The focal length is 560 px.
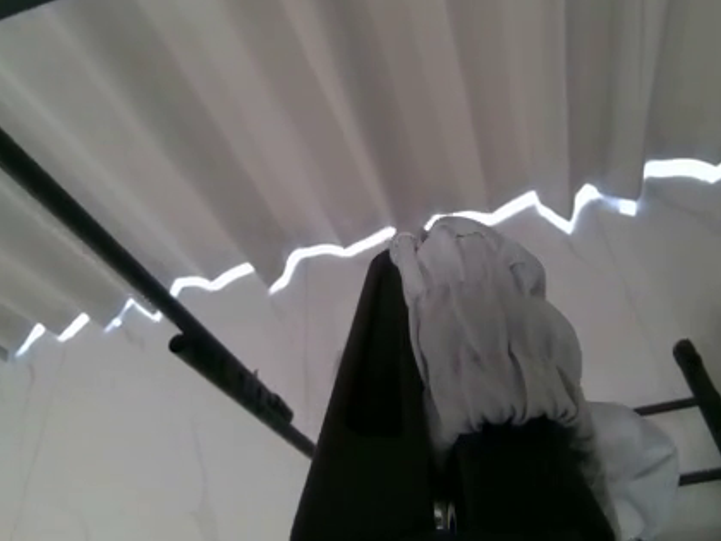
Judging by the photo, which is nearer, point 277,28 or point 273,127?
point 277,28

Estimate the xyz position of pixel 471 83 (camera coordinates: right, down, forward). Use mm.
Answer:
(231, -386, 1140)

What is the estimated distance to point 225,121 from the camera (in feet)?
3.90

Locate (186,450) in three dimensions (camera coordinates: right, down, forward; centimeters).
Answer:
(-43.2, 45.1, 137.5)

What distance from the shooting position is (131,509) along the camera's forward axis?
1.33 metres

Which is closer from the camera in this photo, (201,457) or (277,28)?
(277,28)

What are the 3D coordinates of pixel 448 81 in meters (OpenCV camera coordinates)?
(0.184, -0.388, 1.135)

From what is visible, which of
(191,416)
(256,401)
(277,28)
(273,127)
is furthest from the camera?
(191,416)

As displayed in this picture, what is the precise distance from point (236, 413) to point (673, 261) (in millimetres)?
1120

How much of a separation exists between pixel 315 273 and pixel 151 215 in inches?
17.89

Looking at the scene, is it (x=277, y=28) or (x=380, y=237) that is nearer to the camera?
(x=277, y=28)

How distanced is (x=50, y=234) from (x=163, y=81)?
56.7 cm

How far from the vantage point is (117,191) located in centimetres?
132.6

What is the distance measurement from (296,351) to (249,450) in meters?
0.27

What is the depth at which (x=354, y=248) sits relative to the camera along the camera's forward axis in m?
1.55

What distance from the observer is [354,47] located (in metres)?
1.06

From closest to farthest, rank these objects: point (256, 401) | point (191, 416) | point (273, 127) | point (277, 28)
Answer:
point (256, 401)
point (277, 28)
point (273, 127)
point (191, 416)

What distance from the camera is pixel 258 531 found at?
3.992 feet

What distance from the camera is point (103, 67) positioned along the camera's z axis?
1.04 metres

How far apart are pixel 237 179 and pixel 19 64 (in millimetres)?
482

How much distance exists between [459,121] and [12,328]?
4.743 feet

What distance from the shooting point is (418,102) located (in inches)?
46.54

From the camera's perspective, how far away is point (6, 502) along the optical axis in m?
1.44
